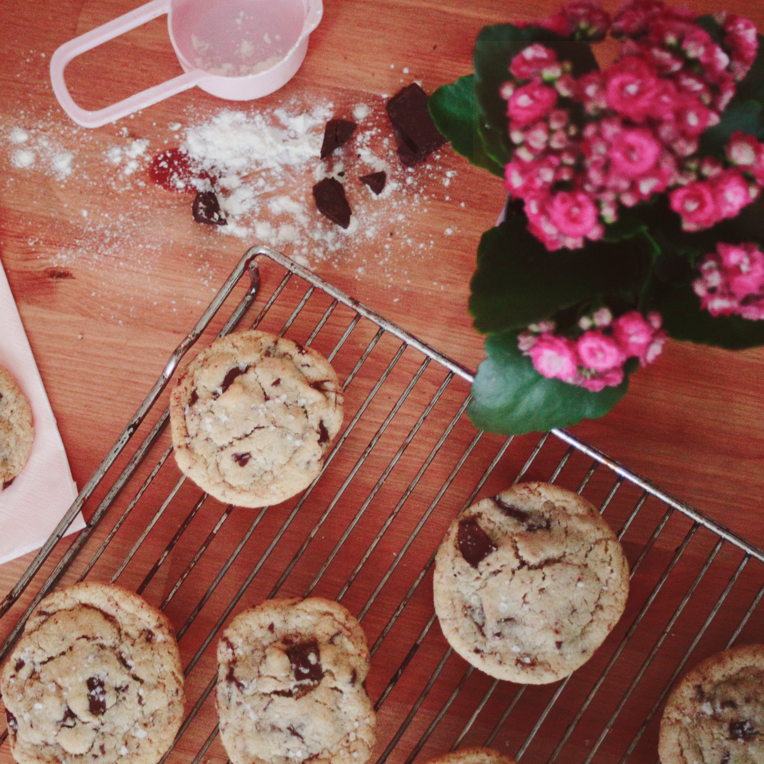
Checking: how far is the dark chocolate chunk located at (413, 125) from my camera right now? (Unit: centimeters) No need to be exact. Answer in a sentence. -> The dark chocolate chunk located at (413, 125) sits about 49cm away.
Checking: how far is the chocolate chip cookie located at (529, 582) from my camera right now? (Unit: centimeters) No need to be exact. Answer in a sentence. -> The chocolate chip cookie located at (529, 582) sits about 45cm away.
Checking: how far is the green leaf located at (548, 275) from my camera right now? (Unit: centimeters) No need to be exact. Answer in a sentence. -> The green leaf located at (548, 275) sits about 34cm away.
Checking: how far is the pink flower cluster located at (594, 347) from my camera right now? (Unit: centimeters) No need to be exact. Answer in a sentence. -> The pink flower cluster located at (594, 347) sits about 32cm away.
